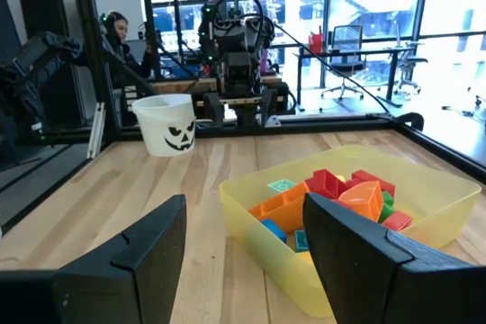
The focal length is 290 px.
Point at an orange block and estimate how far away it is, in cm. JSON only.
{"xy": [361, 197], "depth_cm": 32.8}
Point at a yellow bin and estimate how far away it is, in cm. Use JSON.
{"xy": [436, 197], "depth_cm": 37.9}
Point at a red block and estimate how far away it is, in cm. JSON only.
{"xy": [361, 175], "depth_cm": 44.1}
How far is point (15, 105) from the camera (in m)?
0.764
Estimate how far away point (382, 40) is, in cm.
408.8
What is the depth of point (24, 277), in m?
0.034
